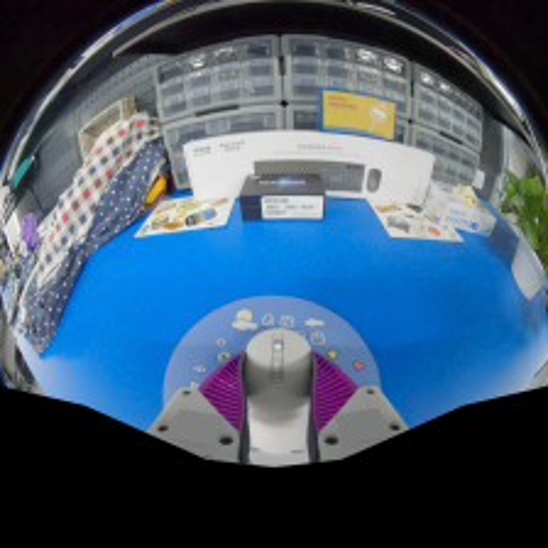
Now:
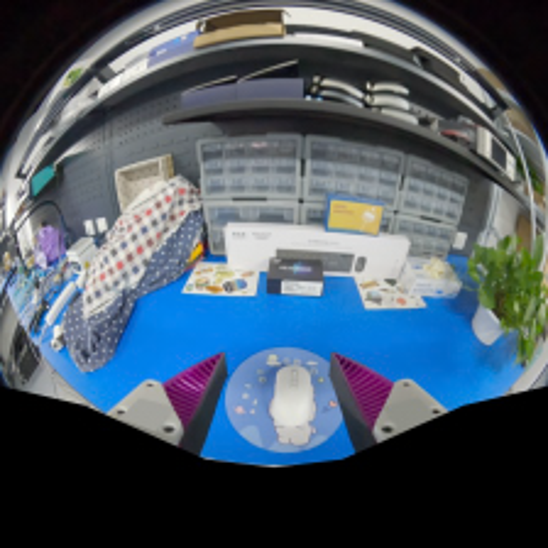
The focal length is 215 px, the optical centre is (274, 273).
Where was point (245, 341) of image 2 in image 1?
[204, 290]
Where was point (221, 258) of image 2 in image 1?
[188, 191]
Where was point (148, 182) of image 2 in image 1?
[111, 131]
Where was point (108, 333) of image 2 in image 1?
[51, 302]
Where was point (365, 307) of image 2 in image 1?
[389, 234]
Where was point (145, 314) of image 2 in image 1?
[92, 271]
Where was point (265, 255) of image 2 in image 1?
[240, 174]
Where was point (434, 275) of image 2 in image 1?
[467, 202]
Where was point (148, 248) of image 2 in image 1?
[95, 190]
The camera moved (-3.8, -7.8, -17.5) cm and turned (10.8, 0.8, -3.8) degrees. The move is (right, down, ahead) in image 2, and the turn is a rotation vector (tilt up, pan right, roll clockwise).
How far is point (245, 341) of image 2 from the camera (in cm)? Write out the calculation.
In image 1: (204, 290)
Lens distortion: small
With the camera's turn undone = (204, 290) rotated by (-10.8, -0.8, 3.8) degrees = (196, 327)
Shift in x = 196 − 245 = -49 px
Pixels from centre = 196 − 274 = -78 px
Depth = (focal length × move right − pixels from centre × move ahead) ÷ shift = (215 × (-3.8) − (-78) × (-17.5)) ÷ (-49) = (-817 − 1365) ÷ (-49) = -2182 ÷ (-49) = 44.5 cm
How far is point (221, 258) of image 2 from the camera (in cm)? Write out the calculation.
In image 1: (188, 191)
Lens distortion: too large to triangulate
Depth by eye ≈ 69.6 cm
